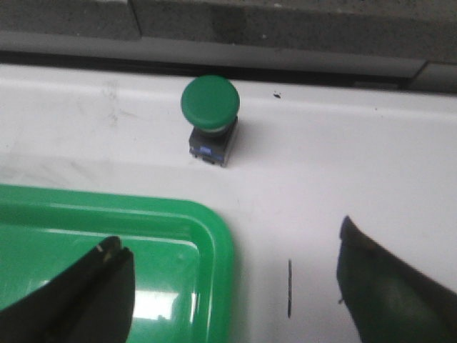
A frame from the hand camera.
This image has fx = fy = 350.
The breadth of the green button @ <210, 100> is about 3.8 centimeters.
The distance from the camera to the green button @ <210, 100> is 23.0 centimeters.
